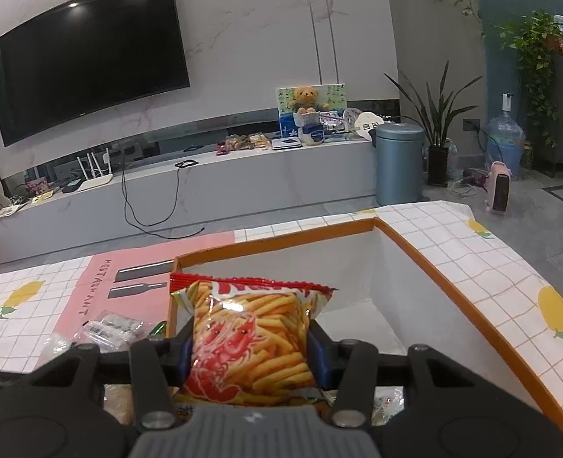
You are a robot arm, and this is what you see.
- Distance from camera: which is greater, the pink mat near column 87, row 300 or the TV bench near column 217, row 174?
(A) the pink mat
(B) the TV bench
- B
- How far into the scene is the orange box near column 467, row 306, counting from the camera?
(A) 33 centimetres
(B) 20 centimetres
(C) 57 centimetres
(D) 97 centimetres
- B
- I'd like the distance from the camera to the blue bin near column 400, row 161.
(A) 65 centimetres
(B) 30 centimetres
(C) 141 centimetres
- C
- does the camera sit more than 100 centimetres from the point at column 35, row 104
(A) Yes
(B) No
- A
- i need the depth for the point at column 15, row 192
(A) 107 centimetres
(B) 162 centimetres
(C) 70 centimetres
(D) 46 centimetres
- B
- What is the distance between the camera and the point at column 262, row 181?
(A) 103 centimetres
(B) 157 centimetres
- B
